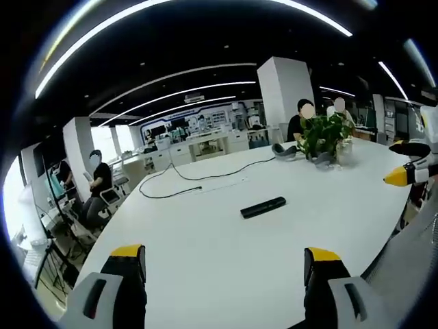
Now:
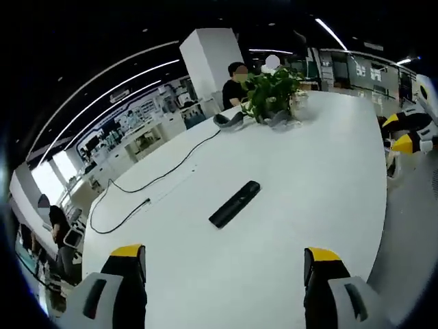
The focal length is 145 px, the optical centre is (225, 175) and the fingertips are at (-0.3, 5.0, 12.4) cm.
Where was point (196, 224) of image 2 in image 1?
[229, 212]
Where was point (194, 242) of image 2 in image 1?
[222, 221]
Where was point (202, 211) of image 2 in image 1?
[237, 205]
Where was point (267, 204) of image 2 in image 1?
[288, 214]
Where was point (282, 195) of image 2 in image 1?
[300, 211]
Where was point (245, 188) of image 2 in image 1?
[274, 200]
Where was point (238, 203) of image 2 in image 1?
[266, 207]
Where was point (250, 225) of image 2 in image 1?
[268, 223]
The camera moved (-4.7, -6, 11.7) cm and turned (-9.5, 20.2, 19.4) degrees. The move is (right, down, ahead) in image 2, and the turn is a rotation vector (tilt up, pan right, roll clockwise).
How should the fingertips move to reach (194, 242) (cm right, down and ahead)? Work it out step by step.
In image 1: (222, 221)
Lens distortion: too large to triangulate
Depth ≈ 29.3 cm
Right of the camera ≈ -7.1 cm
Down from the camera ≈ 14.7 cm
From the fingertips = (right, down, depth) - fingertips = (-7.1, 14.7, 29.3) - (-0.3, 5.0, 12.4) = (-6.8, 9.7, 16.9) cm
If I closed now, would that point be between the fingertips? no
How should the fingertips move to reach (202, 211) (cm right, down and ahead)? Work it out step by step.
In image 1: (237, 205)
Lens distortion: small
Without the rotation = (237, 205) rotated by (9.5, -20.2, -19.4) degrees = (191, 184)
Parallax in y = 184 - 211 = -27 px
Pixels from centre = 184 - 175 = 9 px
Depth = (focal length × move down - pixels from centre × move ahead) / parallax = (145 × (-6) - 9 × 11.7) / (-27) = (-870 - 105.3) / (-27) = -975.3 / (-27) = 36.1 cm
Right of the camera ≈ -6.1 cm
Down from the camera ≈ 9.1 cm
From the fingertips = (right, down, depth) - fingertips = (-6.1, 9.1, 36.1) - (-0.3, 5.0, 12.4) = (-5.8, 4.1, 23.7) cm
If I closed now, would that point be between the fingertips? no
